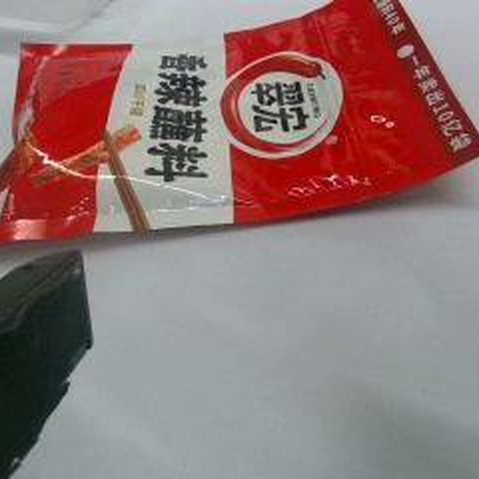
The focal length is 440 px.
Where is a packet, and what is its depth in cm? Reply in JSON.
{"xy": [274, 122], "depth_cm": 21.6}
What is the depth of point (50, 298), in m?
0.075
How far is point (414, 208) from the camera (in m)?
0.178
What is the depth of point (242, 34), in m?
0.271
